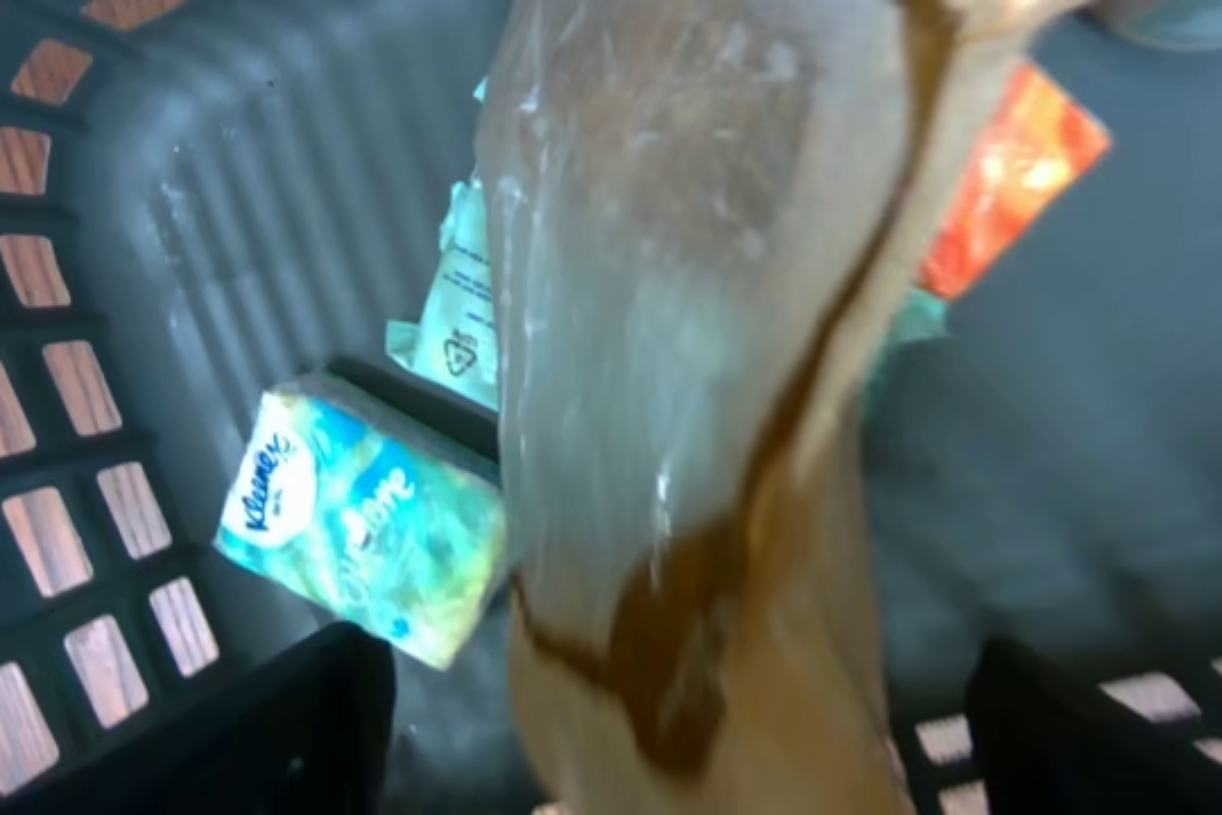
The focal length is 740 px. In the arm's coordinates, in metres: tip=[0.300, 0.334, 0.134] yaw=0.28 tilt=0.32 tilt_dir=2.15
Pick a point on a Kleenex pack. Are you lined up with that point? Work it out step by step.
Kleenex pack: pixel (367, 521)
Where the gripper would land: (710, 476)
Error right in the image ~ -0.086 m
Error up in the image ~ -0.011 m
Image right, in the arm's axes = (cos(yaw), sin(yaw)) = (cos(0.28), sin(0.28)) = (0.961, 0.276)
Image up, in the arm's axes = (-sin(yaw), cos(yaw)) = (-0.276, 0.961)
Move = error right * image right + error up * image up = -0.086 * (0.961, 0.276) + (-0.011) * (-0.276, 0.961) = (-0.080, -0.034) m
New position = tip + move = (0.300, 0.334) + (-0.080, -0.034) = (0.220, 0.300) m
Distance to move = sqrt((-0.080)**2 + (-0.034)**2) = 0.087 m
Lined up (within 0.02 m)? 0.087 >= 0.02, so no
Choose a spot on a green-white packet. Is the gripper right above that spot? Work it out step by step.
Green-white packet: pixel (467, 295)
Where the gripper would land: (710, 476)
Error right in the image ~ -0.059 m
Error up in the image ~ 0.047 m
Image right, in the arm's axes = (cos(yaw), sin(yaw)) = (cos(0.28), sin(0.28)) = (0.961, 0.276)
Image up, in the arm's axes = (-sin(yaw), cos(yaw)) = (-0.276, 0.961)
Move = error right * image right + error up * image up = -0.059 * (0.961, 0.276) + 0.047 * (-0.276, 0.961) = (-0.070, 0.029) m
New position = tip + move = (0.300, 0.334) + (-0.070, 0.029) = (0.230, 0.363) m
Distance to move = sqrt((-0.070)**2 + 0.029**2) = 0.076 m
Lined up (within 0.02 m)? 0.076 >= 0.02, so no
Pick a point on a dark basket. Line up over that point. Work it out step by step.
Dark basket: pixel (84, 408)
Where the gripper would land: (710, 476)
Error right in the image ~ -0.164 m
Error up in the image ~ 0.017 m
Image right, in the arm's axes = (cos(yaw), sin(yaw)) = (cos(0.28), sin(0.28)) = (0.961, 0.276)
Image up, in the arm's axes = (-sin(yaw), cos(yaw)) = (-0.276, 0.961)
Move = error right * image right + error up * image up = -0.164 * (0.961, 0.276) + 0.017 * (-0.276, 0.961) = (-0.162, -0.029) m
New position = tip + move = (0.300, 0.334) + (-0.162, -0.029) = (0.138, 0.305) m
Distance to move = sqrt((-0.162)**2 + (-0.029)**2) = 0.165 m
Lined up already (within 0.02 m)? 0.165 >= 0.02, so no
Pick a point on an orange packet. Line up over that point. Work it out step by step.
Orange packet: pixel (1008, 168)
Where the gripper would land: (710, 476)
Error right in the image ~ 0.065 m
Error up in the image ~ 0.076 m
Image right, in the arm's axes = (cos(yaw), sin(yaw)) = (cos(0.28), sin(0.28)) = (0.961, 0.276)
Image up, in the arm's axes = (-sin(yaw), cos(yaw)) = (-0.276, 0.961)
Move = error right * image right + error up * image up = 0.065 * (0.961, 0.276) + 0.076 * (-0.276, 0.961) = (0.041, 0.091) m
New position = tip + move = (0.300, 0.334) + (0.041, 0.091) = (0.341, 0.425) m
Distance to move = sqrt(0.041**2 + 0.091**2) = 0.100 m
Lined up already (within 0.02 m)? 0.100 >= 0.02, so no
